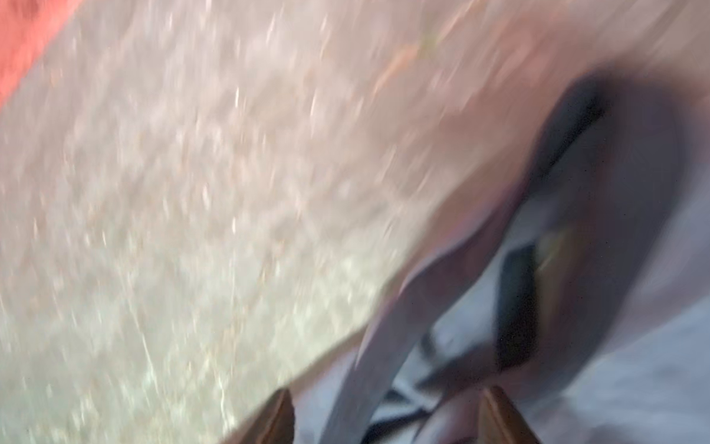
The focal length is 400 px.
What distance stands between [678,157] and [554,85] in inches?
1.78

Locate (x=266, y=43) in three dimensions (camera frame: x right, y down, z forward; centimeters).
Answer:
(-4.5, -8.6, 20.2)

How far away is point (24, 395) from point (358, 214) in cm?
29.5

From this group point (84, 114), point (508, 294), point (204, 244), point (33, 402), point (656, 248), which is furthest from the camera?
point (33, 402)

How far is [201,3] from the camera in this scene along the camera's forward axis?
224 mm

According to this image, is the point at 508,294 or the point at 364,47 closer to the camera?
the point at 508,294

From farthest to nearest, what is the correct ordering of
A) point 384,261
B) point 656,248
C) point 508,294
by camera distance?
point 384,261
point 508,294
point 656,248

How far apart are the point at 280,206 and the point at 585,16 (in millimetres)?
149

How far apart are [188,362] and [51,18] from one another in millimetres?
261

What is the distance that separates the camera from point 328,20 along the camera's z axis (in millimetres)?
183

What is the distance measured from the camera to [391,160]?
169mm

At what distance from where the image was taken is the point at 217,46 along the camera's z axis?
218mm

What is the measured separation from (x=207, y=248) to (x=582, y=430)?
0.187 meters

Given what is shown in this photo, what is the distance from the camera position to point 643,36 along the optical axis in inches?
4.85

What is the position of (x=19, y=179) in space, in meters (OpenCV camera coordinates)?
(-0.253, -0.032, 0.318)

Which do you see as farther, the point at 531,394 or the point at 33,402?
the point at 33,402

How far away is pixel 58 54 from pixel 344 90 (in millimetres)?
245

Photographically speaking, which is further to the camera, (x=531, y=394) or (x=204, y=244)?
(x=204, y=244)

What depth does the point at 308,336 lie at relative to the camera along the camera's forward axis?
191 millimetres

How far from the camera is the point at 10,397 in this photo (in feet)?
1.052

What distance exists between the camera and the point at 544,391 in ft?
0.456

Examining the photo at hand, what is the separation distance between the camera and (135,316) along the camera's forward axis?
25.2 centimetres

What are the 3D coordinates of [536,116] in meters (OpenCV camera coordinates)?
(0.067, -0.037, 0.140)
